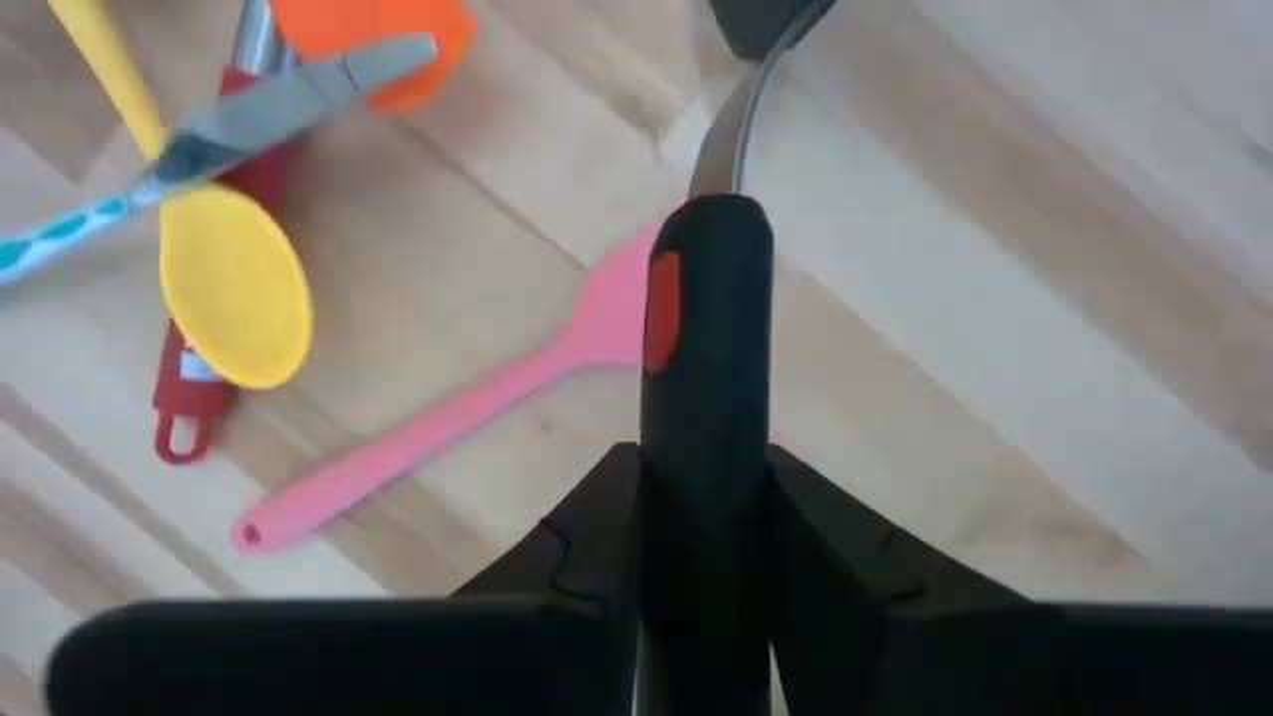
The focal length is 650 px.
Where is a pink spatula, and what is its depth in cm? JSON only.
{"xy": [599, 339], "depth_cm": 20.9}
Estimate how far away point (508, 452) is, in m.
0.219
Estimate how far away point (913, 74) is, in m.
0.193
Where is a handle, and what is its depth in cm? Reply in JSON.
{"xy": [343, 484], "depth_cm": 21.9}
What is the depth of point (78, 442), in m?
0.233
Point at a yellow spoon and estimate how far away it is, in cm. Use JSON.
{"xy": [231, 277], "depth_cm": 18.8}
